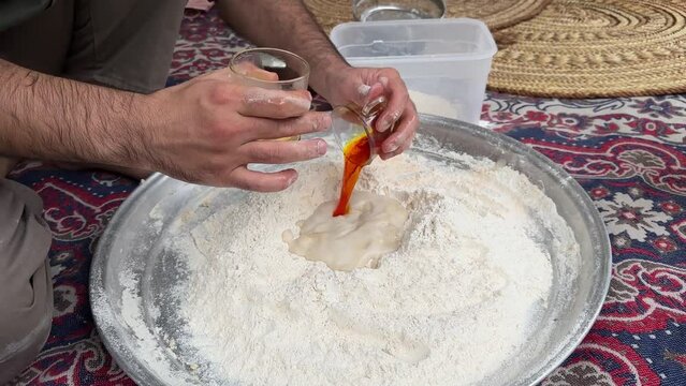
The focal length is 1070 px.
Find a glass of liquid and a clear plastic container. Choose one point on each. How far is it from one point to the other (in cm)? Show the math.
Glass of liquid: pixel (271, 70), depth: about 104.5 cm
Clear plastic container: pixel (427, 59), depth: about 131.0 cm
Difference in the image plane: about 18.0 cm
Depth difference = 131.0 - 104.5 = 26.5 cm
Distance = sqrt(difference in the image plane^2 + depth difference^2) = sqrt(18.0^2 + 26.5^2) = 32.0 cm
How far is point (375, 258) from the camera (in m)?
1.068
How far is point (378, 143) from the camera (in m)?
1.087
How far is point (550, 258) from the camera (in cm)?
109.7
